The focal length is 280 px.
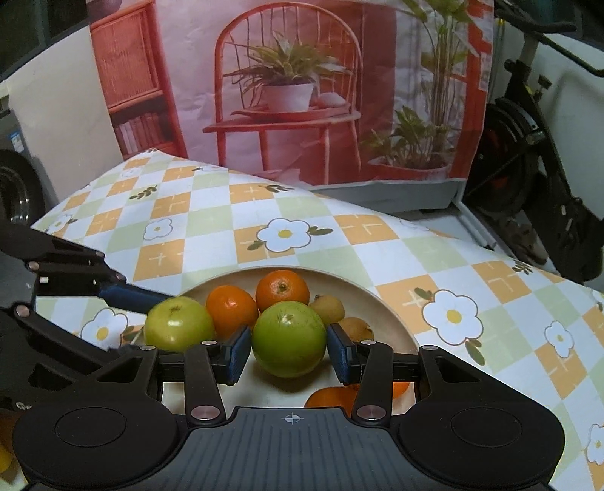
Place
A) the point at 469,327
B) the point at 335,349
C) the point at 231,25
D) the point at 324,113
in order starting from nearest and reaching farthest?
the point at 335,349
the point at 469,327
the point at 231,25
the point at 324,113

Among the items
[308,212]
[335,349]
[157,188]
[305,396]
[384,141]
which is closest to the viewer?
[335,349]

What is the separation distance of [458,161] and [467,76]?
0.337 metres

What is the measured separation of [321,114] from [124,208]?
1.986 feet

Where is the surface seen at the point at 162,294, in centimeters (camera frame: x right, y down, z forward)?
(-8.6, 2.1, 17.8)

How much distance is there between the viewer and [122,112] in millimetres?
610

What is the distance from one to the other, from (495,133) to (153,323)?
3.900 ft

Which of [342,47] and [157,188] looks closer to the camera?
[157,188]

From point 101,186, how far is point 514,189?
1.240m

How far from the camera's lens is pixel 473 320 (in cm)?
19.2

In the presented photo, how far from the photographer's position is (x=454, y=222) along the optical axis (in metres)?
1.041

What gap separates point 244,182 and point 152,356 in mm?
334

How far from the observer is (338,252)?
263 millimetres

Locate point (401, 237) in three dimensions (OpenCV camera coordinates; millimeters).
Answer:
(115, -28, 274)

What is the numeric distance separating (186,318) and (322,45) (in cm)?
76.6

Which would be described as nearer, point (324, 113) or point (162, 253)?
point (162, 253)

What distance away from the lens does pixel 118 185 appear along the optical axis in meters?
0.421

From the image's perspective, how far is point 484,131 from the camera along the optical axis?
820 millimetres

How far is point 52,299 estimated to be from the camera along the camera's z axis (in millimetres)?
236

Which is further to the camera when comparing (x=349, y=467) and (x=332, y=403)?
(x=332, y=403)

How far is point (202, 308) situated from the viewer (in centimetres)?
15.5

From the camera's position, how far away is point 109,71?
51.3cm

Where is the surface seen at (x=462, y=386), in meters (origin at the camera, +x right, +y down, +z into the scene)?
(0.047, 0.033, 0.061)
